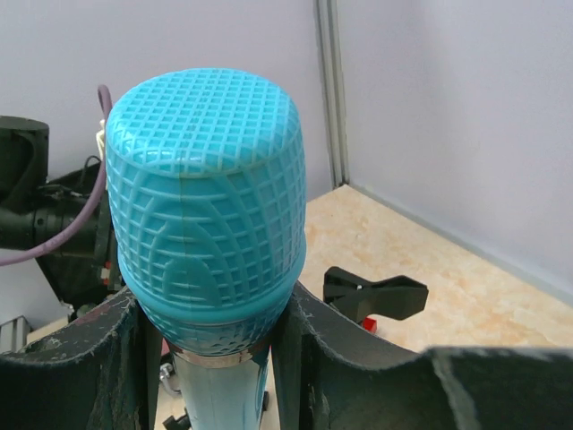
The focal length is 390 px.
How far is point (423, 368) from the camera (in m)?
0.039
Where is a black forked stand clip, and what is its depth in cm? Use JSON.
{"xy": [391, 297], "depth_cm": 30.2}
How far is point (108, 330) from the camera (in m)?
0.083
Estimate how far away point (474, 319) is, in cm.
51.4
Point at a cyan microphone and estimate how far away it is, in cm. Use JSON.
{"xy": [206, 167], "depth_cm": 6.6}
